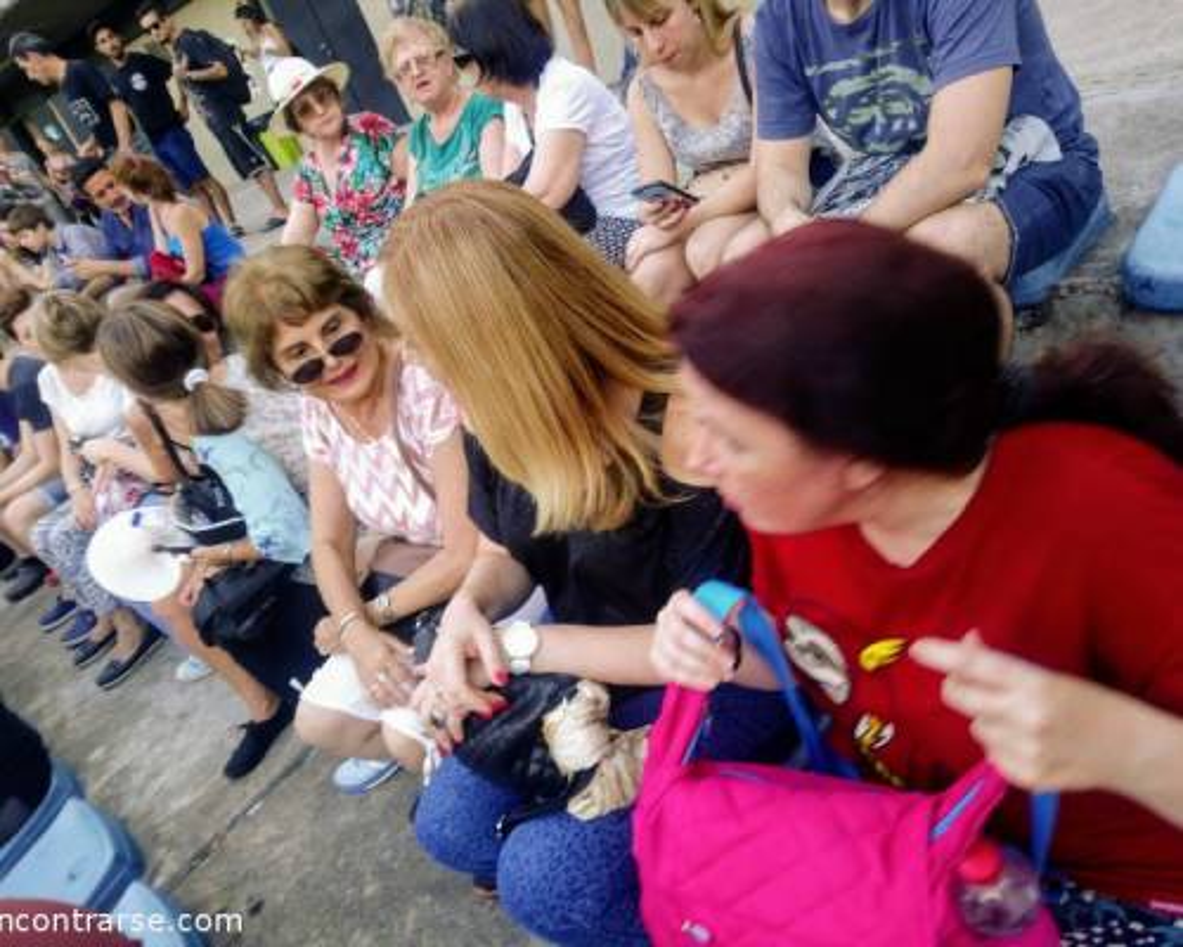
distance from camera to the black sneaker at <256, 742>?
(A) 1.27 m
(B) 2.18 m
B
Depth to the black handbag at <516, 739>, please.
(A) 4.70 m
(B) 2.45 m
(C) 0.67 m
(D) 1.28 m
D
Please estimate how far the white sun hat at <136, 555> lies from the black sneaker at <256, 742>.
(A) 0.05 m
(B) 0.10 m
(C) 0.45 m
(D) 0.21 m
C
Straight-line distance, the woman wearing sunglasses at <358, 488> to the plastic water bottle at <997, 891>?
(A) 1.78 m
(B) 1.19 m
B
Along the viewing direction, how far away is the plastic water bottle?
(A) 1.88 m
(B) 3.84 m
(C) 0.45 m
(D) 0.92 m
D
